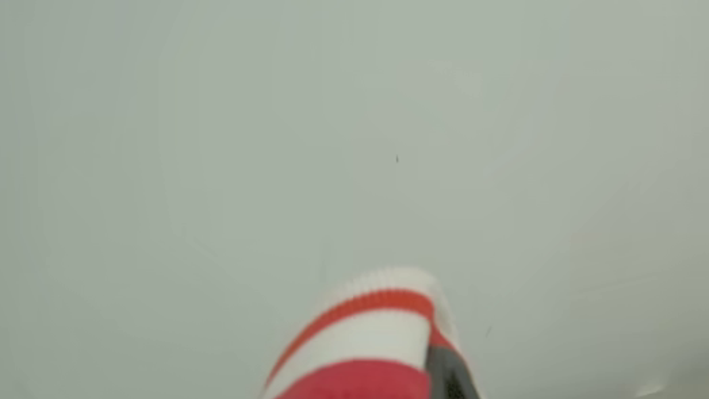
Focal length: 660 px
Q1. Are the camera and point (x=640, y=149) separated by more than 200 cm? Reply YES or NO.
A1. NO

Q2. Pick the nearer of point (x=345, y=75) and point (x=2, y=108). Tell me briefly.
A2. Depth-wise, of point (x=345, y=75) and point (x=2, y=108), the nearer is point (x=2, y=108).

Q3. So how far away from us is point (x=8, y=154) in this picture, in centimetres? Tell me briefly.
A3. Seen from the camera, point (x=8, y=154) lies at a depth of 60.4 cm.

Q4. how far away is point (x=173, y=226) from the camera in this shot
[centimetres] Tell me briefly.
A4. In this image, the depth of point (x=173, y=226) is roughly 68.0 cm.

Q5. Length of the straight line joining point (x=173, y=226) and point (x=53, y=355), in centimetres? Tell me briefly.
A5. Measured point to point, point (x=173, y=226) and point (x=53, y=355) are 17.2 cm apart.

